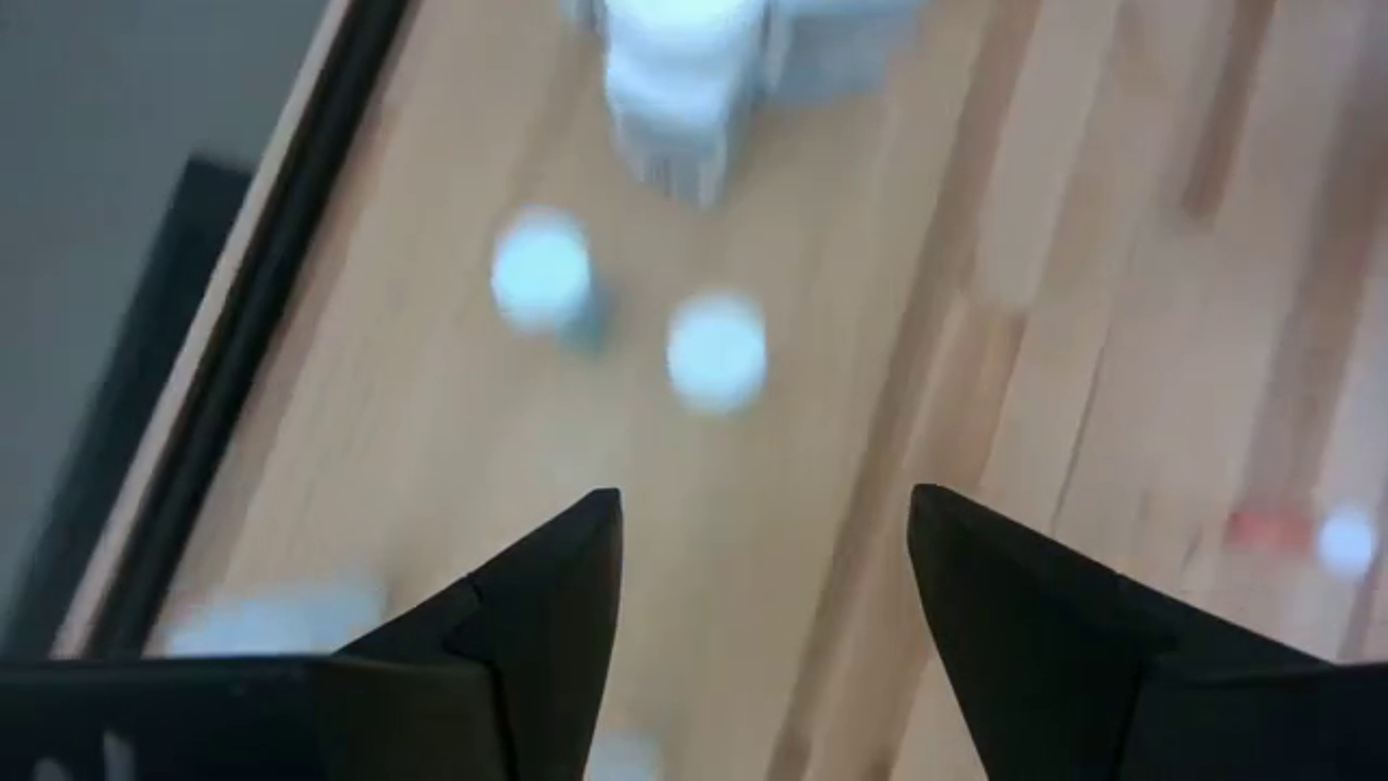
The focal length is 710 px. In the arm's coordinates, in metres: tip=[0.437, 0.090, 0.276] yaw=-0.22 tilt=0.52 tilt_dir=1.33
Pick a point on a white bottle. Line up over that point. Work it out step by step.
White bottle: at (682, 42)
Spot straight below the gripper: (728, 521)
Gap right in the image ≈ -0.015 m
Gap up in the image ≈ 0.118 m
Image right, in the arm's axes = (cos(yaw), sin(yaw)) = (cos(-0.22), sin(-0.22)) = (0.976, -0.218)
Image up, in the arm's axes = (-sin(yaw), cos(yaw)) = (0.218, 0.976)
Move = gap right · image right + gap up · image up = -0.015 · (0.976, -0.218) + 0.118 · (0.218, 0.976) = (0.011, 0.118) m
Target = tip + move = (0.437, 0.090) + (0.011, 0.118) = (0.448, 0.208) m
Length of the move = √(0.011² + 0.118²) = 0.119 m
Lined up before the move (within 0.02 m)? 0.119 ≥ 0.02, so no
